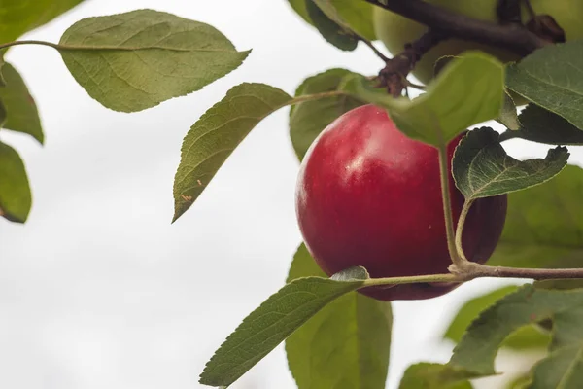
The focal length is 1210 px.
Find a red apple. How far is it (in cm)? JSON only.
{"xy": [385, 206], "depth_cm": 41.5}
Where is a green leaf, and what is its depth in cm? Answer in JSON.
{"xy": [146, 56], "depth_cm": 44.0}
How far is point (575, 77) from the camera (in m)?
0.40
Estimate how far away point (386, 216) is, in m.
0.41
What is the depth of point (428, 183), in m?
0.42
